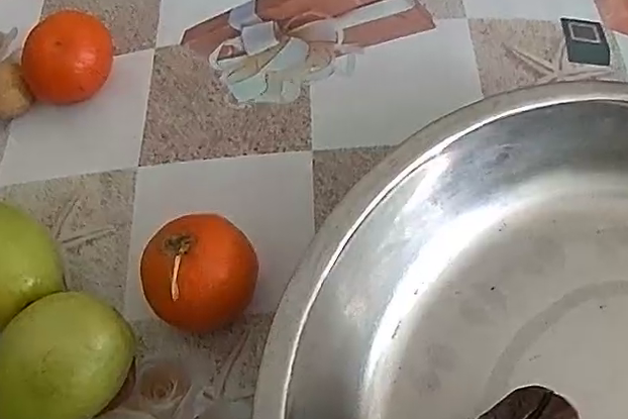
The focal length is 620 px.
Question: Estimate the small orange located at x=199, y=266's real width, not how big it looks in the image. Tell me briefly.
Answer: Maybe 3.4 cm.

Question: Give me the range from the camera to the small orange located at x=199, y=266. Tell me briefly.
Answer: Looks like 16.9 cm.

